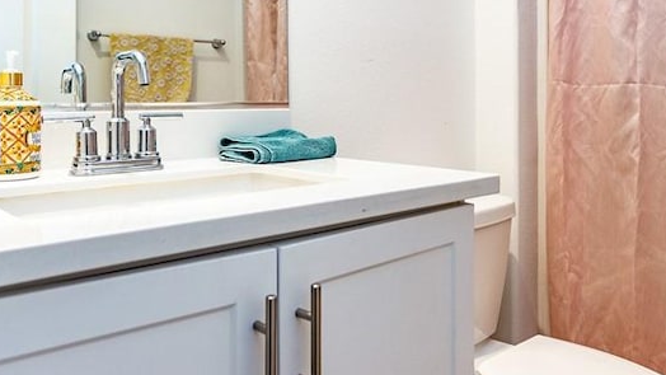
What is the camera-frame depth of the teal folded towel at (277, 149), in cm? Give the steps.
Edge pixels: (218, 151), (336, 142)
Real span across the view ≈ 22.1 cm
Span in pixels = √((336 - 218)² + (151 - 142)²) = 118 px
Focal length ≈ 630 px
Distance = focal length · real span / span in pixels = 630 · 22.1 / 118 = 118.0 cm
